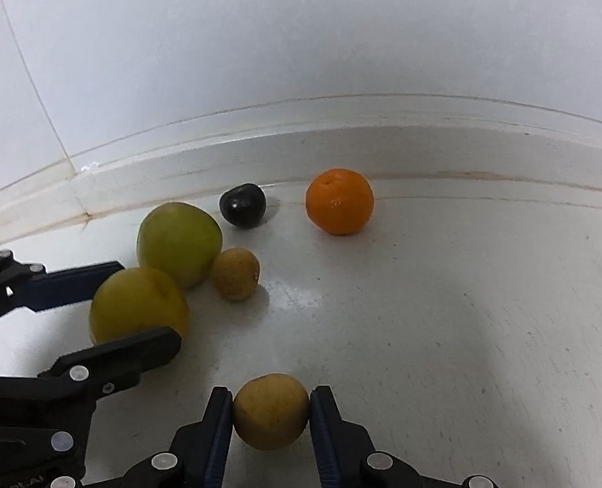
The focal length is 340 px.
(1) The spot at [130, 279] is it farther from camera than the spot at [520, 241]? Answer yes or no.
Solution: no
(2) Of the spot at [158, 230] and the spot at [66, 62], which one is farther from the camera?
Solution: spot at [66, 62]
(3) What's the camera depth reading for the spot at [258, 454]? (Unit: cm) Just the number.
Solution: 11.2
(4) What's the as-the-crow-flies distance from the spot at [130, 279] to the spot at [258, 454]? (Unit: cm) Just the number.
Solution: 8.9
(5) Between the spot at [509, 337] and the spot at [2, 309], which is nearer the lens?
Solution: spot at [2, 309]
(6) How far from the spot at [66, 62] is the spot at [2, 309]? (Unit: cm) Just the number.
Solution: 20.2
